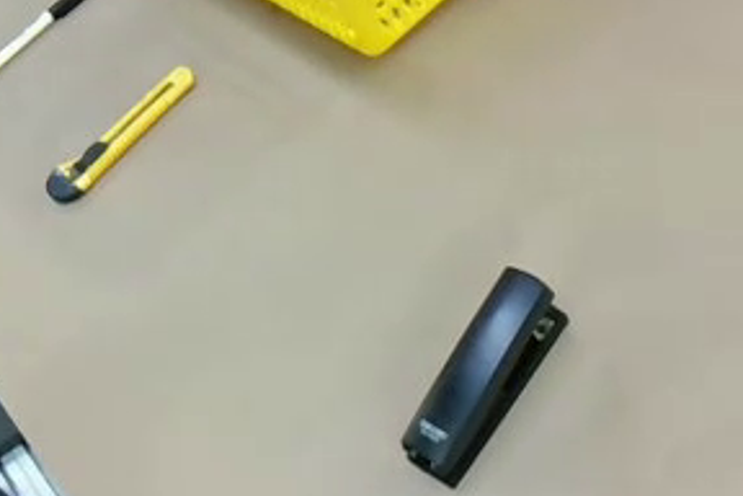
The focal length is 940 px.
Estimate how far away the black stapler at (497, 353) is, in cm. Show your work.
True span ≈ 11.5 cm
Edge pixels: (421, 468), (543, 286)
Apparent span = sqrt((543 - 421)^2 + (468 - 286)^2) = 219 px
Depth = focal length * true span / apparent span = 940 * 11.5 / 219 = 49.4 cm
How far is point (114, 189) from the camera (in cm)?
68.8
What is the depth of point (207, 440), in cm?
55.8
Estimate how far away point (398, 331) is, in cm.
55.9
